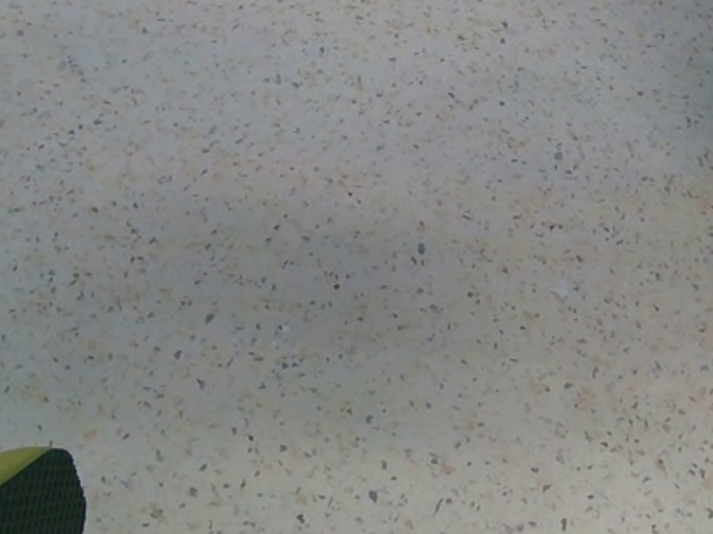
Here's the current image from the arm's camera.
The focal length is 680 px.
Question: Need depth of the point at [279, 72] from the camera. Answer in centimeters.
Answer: 33.9 cm.

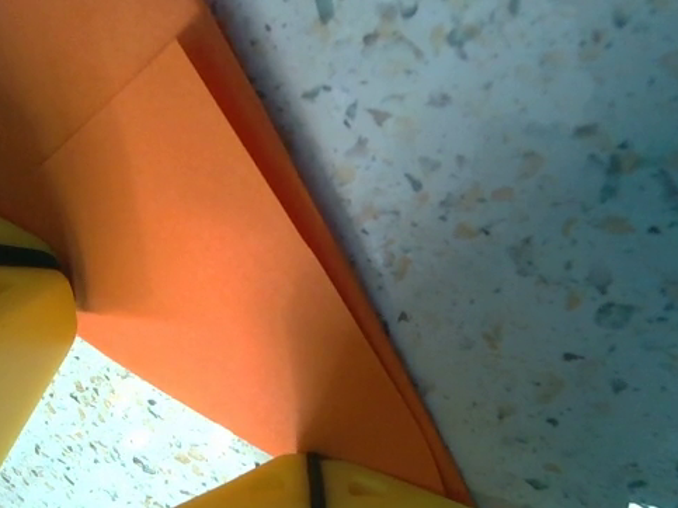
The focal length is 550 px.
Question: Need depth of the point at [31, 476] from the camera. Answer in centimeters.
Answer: 15.0 cm.

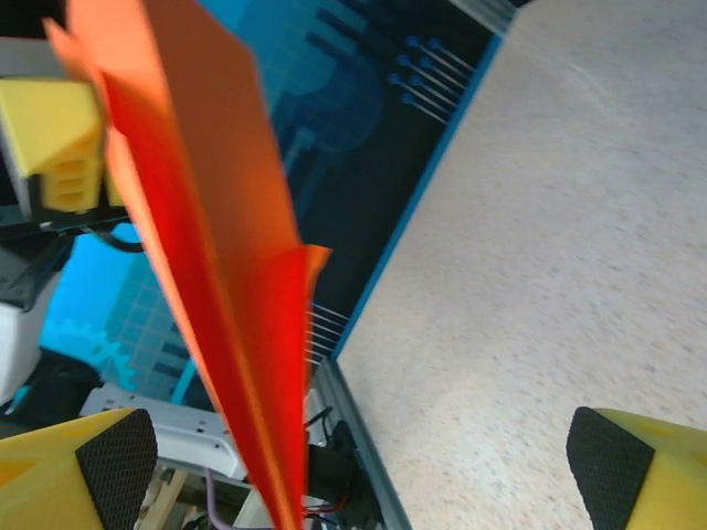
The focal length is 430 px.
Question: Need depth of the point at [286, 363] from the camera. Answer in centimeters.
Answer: 14.2 cm.

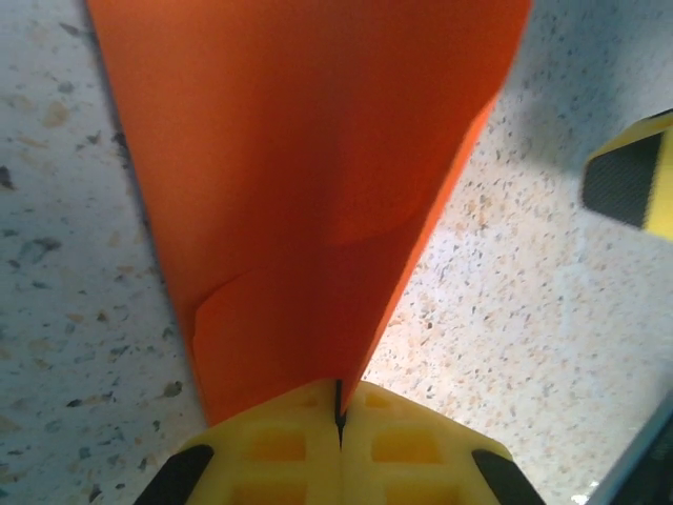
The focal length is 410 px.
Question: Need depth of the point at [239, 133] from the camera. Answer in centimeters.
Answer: 8.2 cm.

